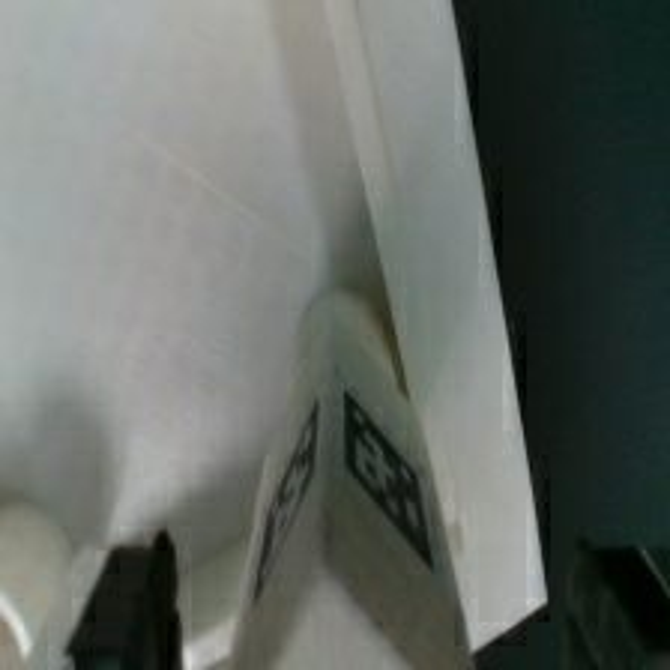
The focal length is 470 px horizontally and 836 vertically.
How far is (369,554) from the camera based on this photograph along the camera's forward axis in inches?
2.86

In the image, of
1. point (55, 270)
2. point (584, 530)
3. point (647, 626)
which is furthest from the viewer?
point (584, 530)

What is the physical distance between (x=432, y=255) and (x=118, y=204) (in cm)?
9.4

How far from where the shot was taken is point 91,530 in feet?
0.53

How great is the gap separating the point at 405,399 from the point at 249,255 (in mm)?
55

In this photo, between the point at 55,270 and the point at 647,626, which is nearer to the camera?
the point at 647,626

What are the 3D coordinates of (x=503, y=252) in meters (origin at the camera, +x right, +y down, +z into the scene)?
(0.052, -0.014, 0.149)

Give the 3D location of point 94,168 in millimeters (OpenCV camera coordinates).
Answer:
(-73, -27, 141)

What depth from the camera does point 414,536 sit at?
87mm

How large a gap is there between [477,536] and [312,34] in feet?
0.31

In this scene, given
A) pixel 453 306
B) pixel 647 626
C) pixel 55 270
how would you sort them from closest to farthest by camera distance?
pixel 647 626 → pixel 453 306 → pixel 55 270

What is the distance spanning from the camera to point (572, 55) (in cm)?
13.9

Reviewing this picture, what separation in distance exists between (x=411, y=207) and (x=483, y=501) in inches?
2.04

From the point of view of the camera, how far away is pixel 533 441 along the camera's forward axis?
0.528 feet

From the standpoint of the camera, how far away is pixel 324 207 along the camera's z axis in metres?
0.14

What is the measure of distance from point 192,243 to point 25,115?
0.05m

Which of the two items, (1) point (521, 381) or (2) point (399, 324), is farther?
(1) point (521, 381)

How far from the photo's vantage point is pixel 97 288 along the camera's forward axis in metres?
0.15

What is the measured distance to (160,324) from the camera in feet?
0.49

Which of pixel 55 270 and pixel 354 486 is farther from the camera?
pixel 55 270

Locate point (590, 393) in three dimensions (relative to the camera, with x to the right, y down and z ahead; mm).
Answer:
(84, 12, 158)

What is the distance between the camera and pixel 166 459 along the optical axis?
15.8 centimetres
